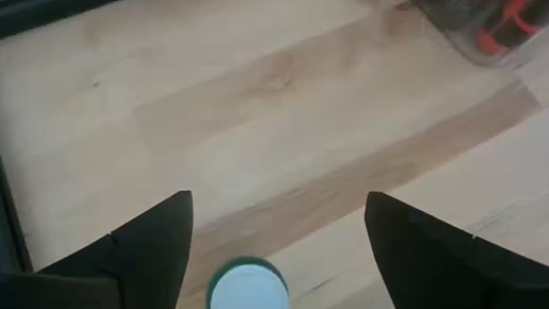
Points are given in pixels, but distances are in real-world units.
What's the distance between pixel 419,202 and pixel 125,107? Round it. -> 21 centimeters
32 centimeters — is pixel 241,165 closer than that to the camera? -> yes
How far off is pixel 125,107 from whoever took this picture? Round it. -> 23 centimeters
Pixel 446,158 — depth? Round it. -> 25 centimeters
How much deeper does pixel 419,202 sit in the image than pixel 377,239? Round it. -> 14 centimeters
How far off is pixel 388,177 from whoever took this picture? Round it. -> 24 centimeters
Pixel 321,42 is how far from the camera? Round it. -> 27 centimeters
